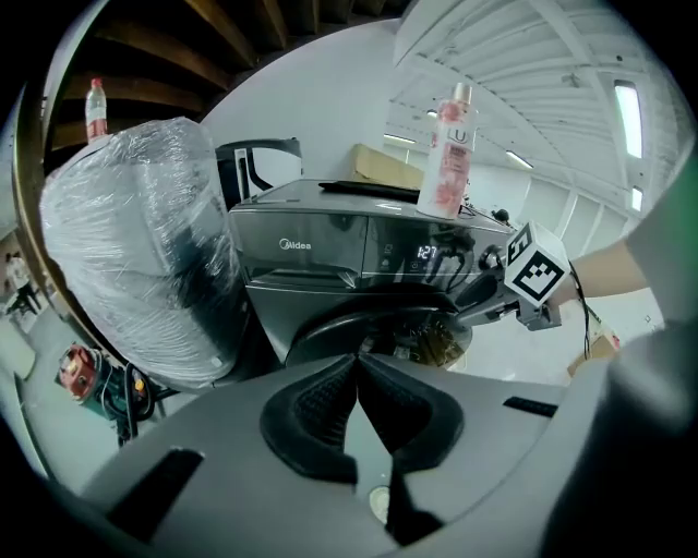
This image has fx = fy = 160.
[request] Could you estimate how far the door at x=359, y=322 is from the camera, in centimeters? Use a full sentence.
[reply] The camera sees the door at x=359, y=322 at a depth of 29.4 cm.
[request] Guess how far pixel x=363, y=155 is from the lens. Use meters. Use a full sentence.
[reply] The camera sees pixel x=363, y=155 at a depth of 0.857 m.
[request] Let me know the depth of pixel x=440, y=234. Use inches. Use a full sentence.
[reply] Along the camera's viewing axis, pixel x=440, y=234 is 9.3 in out.
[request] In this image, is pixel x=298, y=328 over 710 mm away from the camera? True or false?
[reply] false
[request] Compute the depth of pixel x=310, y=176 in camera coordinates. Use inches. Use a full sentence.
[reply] Pixel x=310, y=176 is at a depth of 50.9 in.
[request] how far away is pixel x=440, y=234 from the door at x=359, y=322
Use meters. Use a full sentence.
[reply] The direct distance between the door at x=359, y=322 and pixel x=440, y=234 works out to 0.203 m.
